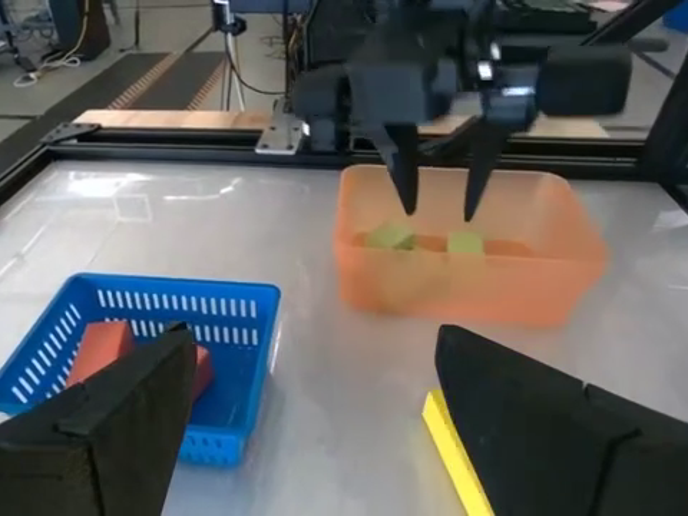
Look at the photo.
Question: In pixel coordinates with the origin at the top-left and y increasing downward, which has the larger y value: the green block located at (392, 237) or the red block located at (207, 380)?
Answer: the red block

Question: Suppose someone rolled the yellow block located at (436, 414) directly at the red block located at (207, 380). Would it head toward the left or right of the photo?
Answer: left

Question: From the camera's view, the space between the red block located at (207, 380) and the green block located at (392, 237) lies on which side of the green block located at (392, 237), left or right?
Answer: left

